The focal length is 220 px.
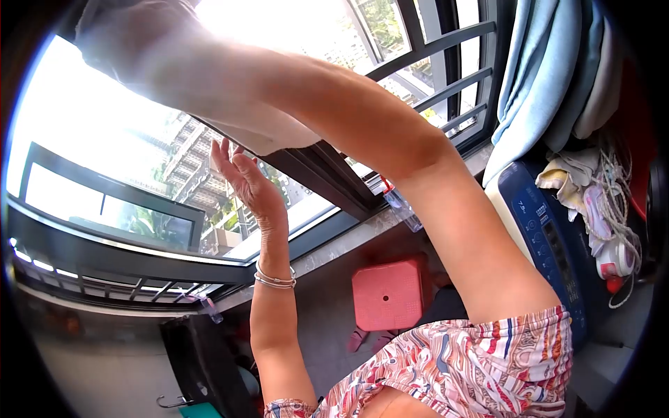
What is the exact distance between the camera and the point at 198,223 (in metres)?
1.005

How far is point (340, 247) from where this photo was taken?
2.407 ft

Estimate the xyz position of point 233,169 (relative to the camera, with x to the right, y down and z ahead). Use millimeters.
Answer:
(-132, -51, 253)

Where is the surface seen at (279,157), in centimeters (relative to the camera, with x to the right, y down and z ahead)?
(-8.7, -8.0, 31.9)

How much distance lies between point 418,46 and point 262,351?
1.722 feet

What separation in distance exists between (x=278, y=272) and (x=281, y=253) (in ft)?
0.088

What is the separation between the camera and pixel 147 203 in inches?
33.67

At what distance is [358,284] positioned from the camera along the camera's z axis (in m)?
0.839

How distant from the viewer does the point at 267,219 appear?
27.1 cm

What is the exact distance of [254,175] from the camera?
0.249m

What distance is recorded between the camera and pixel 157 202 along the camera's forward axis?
0.866m

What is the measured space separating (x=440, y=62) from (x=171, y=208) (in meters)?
1.290

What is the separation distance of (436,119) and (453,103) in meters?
0.107

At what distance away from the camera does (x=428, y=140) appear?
14.9 cm

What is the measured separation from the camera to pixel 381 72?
28.3cm

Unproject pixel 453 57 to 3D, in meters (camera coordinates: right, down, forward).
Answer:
(0.282, -0.362, 0.362)
